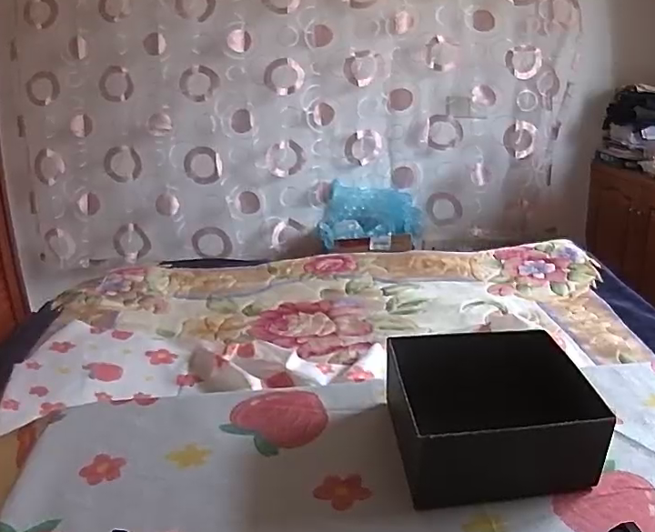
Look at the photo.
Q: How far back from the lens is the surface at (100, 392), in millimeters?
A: Looks like 908 millimeters.
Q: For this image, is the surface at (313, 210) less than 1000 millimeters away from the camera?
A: no
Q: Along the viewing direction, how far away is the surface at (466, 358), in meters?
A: Roughly 0.411 meters.
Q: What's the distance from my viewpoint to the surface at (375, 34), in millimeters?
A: 2038 millimeters.
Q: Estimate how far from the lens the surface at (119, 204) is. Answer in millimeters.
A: Estimated at 2137 millimeters.
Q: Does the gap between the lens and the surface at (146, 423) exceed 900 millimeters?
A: no
